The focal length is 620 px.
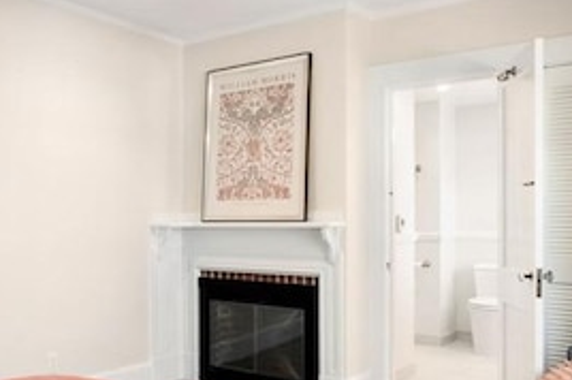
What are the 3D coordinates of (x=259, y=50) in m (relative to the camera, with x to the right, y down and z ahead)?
(-0.22, -0.98, 4.55)

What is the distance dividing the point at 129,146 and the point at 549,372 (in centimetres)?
286

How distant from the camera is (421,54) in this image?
14.2 ft

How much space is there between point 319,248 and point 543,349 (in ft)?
4.79

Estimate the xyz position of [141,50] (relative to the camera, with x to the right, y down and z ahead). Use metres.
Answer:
(-1.06, -1.01, 4.50)

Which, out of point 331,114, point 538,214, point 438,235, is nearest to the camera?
point 538,214

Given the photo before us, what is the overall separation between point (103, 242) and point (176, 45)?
1.69 metres

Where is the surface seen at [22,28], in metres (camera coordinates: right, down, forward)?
(-1.58, -0.97, 3.57)

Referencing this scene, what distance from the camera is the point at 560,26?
3.98m

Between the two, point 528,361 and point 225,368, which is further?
point 225,368

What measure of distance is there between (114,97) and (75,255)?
1142mm

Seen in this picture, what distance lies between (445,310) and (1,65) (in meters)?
5.09

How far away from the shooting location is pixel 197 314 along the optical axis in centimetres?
469

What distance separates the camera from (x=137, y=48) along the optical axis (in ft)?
14.6

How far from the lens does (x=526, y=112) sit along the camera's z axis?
3735 millimetres

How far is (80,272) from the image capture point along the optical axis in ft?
12.7

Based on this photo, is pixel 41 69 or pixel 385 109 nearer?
pixel 41 69

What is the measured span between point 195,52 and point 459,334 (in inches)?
167

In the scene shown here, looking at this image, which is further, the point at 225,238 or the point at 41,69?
the point at 225,238

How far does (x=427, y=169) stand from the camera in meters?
6.94

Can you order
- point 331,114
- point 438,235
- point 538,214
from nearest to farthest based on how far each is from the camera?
1. point 538,214
2. point 331,114
3. point 438,235

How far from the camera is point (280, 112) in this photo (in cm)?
441

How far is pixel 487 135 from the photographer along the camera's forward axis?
715cm
